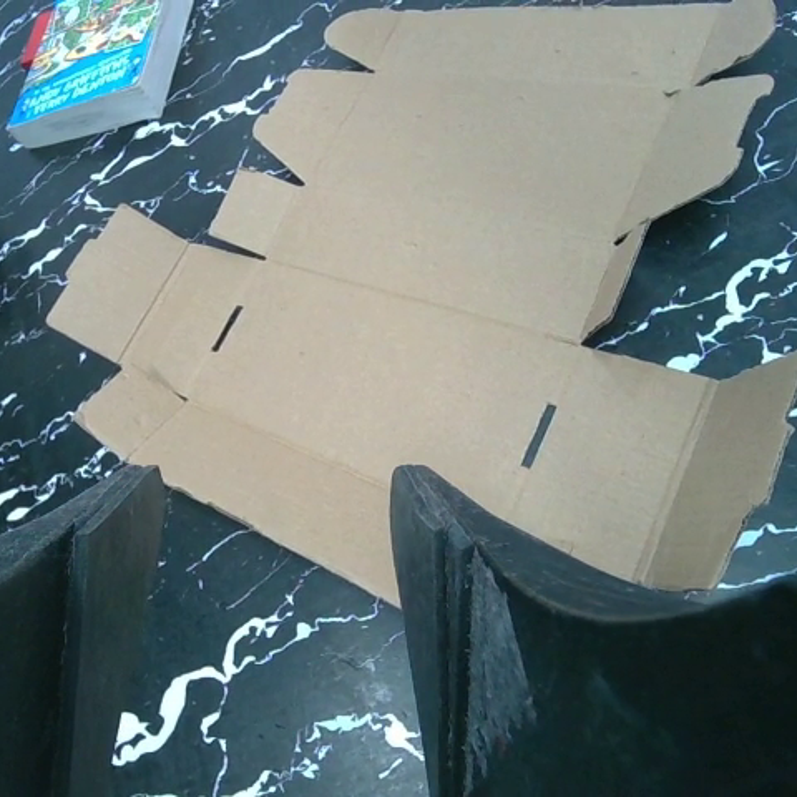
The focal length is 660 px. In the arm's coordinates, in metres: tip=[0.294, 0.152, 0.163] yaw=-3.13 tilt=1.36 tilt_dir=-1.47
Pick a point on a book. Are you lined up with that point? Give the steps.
Book: at (103, 62)
Where the gripper would land if lowered vertically: (414, 591)
Gap right in the picture ~ -0.186 m
Gap up in the picture ~ 0.379 m
Picture right, in the arm's axes = (cos(yaw), sin(yaw)) = (cos(-3.13), sin(-3.13)) = (-1.000, -0.012)
Picture up, in the arm's axes = (-sin(yaw), cos(yaw)) = (0.012, -1.000)
Move = gap right * picture right + gap up * picture up = -0.186 * (-1.000, -0.012) + 0.379 * (0.012, -1.000) = (0.191, -0.377) m
Goal = tip + move = (0.294, 0.152) + (0.191, -0.377) = (0.485, -0.225) m
Length of the move = sqrt(0.191**2 + (-0.377)**2) = 0.423 m
Lined up (within 0.02 m)? 0.423 >= 0.02, so no
